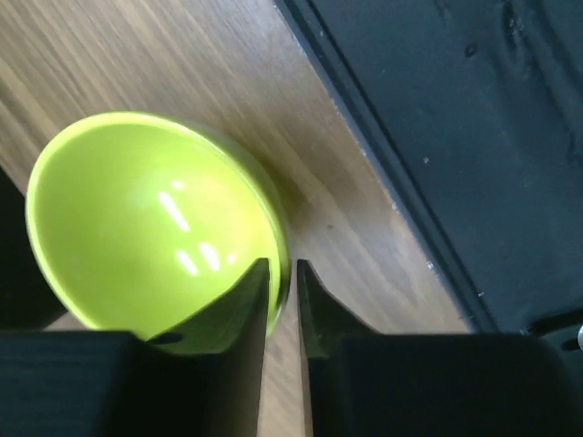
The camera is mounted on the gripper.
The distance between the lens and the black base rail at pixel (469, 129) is 152 mm.
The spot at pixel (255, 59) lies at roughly 167 mm from the camera.
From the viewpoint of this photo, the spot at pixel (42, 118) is 215 mm away.
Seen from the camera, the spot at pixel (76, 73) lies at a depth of 197 mm.
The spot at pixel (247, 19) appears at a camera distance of 162 mm.
